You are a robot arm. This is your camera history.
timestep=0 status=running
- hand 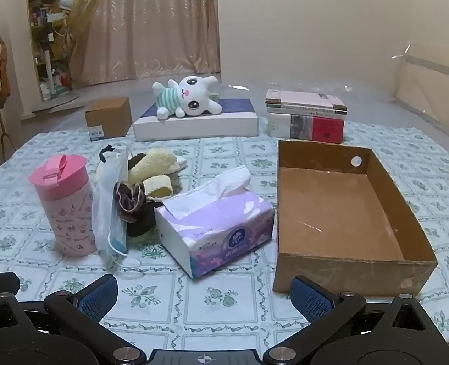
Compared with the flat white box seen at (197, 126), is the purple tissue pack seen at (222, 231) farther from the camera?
No
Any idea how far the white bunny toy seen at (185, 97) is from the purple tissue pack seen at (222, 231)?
Approx. 0.504 m
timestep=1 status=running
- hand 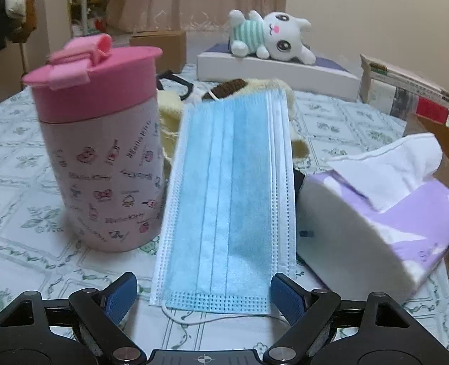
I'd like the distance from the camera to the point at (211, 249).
Approx. 0.171 m
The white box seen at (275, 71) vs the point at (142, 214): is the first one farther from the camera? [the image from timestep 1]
Yes
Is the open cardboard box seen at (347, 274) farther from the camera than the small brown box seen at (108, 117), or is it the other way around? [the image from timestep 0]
The small brown box
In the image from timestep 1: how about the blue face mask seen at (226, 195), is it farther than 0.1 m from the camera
Yes
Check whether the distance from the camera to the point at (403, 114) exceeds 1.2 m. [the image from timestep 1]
No
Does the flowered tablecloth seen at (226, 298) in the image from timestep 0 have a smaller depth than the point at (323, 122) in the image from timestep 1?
Yes
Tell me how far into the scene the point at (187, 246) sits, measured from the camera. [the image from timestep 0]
Approx. 0.288 m
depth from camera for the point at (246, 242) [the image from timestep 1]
Approx. 0.170 m
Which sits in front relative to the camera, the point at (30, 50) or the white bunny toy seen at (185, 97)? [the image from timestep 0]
The white bunny toy seen at (185, 97)
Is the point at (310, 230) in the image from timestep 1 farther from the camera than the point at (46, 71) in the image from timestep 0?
No
